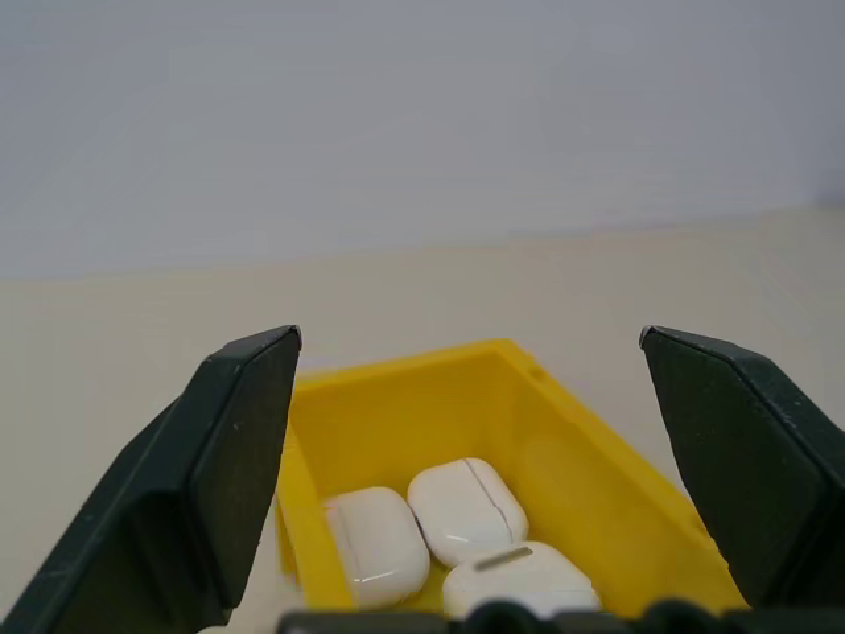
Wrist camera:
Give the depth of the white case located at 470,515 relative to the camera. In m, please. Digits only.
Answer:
0.221
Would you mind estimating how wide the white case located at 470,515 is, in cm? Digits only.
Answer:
4.2
